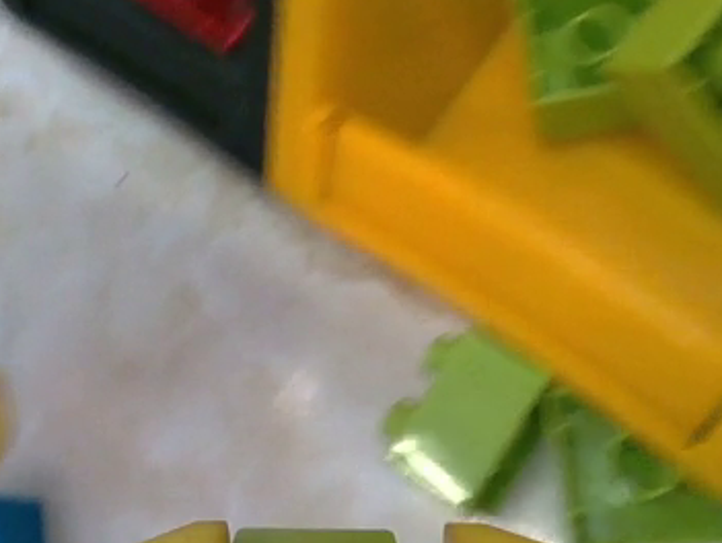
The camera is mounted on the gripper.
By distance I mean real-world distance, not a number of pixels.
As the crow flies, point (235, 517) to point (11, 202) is thirteen centimetres.
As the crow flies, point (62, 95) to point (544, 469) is nineteen centimetres.
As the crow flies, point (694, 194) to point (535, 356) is six centimetres.
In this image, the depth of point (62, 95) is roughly twenty-six centimetres.
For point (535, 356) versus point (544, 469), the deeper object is point (544, 469).
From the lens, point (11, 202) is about twenty-six centimetres away.
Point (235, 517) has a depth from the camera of twenty centimetres.
